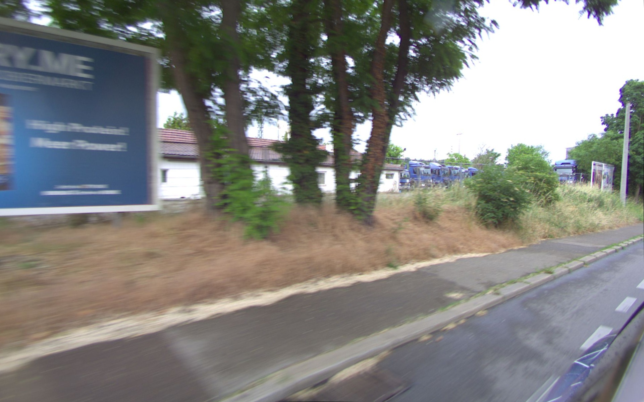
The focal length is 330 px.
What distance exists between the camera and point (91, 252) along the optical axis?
4401 millimetres

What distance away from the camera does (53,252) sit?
4246 millimetres

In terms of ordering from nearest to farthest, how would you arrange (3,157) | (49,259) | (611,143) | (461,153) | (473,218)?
(49,259)
(3,157)
(473,218)
(611,143)
(461,153)

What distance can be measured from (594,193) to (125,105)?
30399mm

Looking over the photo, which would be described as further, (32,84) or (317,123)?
(317,123)

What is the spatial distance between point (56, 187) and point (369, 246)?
5487 mm

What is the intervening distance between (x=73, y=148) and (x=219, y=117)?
2.43 m

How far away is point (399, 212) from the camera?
30.8ft

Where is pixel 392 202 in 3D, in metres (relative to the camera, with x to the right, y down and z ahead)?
(2.60, 0.17, 11.59)

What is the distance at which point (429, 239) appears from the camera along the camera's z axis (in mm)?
7503

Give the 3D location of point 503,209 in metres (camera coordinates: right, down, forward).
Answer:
(6.09, 0.39, 10.87)

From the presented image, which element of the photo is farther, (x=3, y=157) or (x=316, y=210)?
(x=316, y=210)

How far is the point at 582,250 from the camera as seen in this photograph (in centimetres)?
939

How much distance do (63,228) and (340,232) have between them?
4.95 m

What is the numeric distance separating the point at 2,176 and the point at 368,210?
660 centimetres

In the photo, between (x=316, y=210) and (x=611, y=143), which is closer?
(x=316, y=210)

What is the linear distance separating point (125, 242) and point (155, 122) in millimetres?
2303

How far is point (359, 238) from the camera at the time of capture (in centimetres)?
683

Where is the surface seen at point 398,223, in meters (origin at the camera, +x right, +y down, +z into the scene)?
(1.92, 0.61, 7.90)

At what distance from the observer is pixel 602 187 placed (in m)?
28.4

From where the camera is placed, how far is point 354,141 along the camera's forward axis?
7237 millimetres

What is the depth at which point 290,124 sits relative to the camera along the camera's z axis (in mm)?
7147

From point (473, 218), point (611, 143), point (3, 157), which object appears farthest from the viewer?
point (611, 143)
